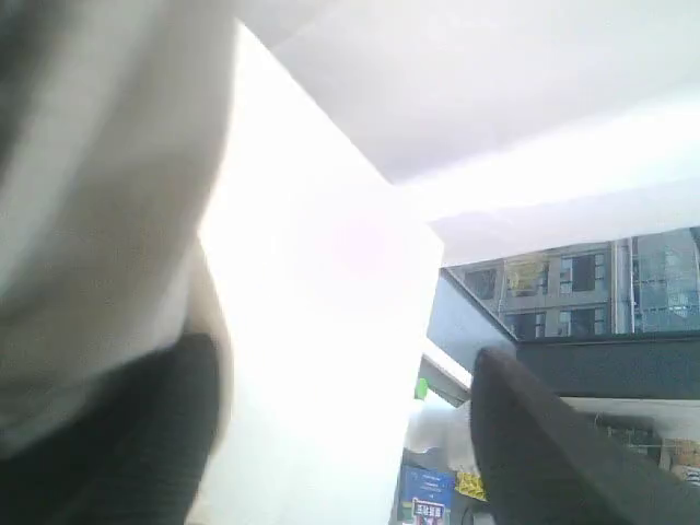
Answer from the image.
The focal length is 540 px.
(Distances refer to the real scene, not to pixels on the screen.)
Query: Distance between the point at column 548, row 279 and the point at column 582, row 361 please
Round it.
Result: 81 cm
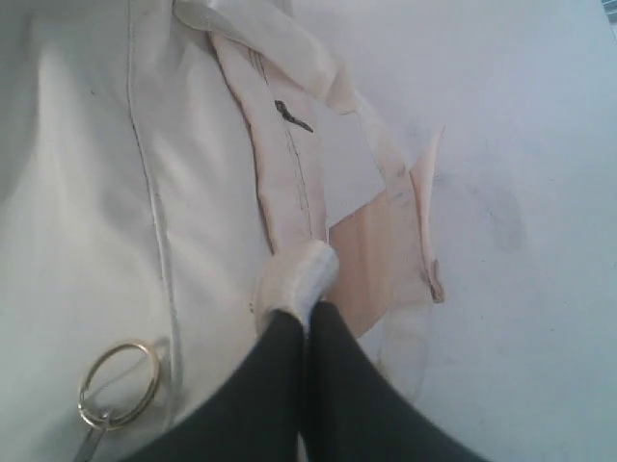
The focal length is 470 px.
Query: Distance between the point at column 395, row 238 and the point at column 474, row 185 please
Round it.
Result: 8 cm
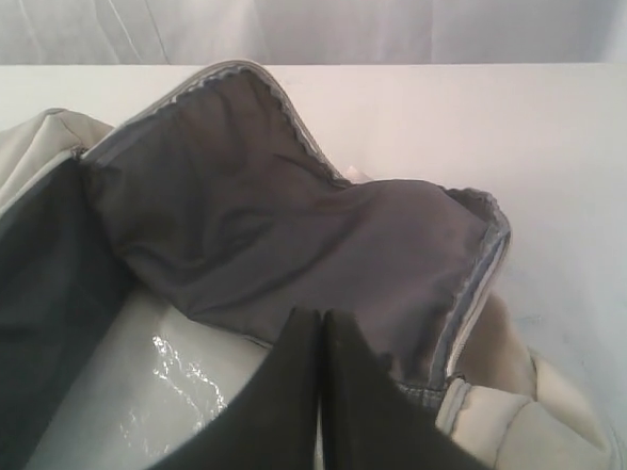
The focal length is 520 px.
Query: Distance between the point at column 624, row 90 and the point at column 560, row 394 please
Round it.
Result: 49 cm
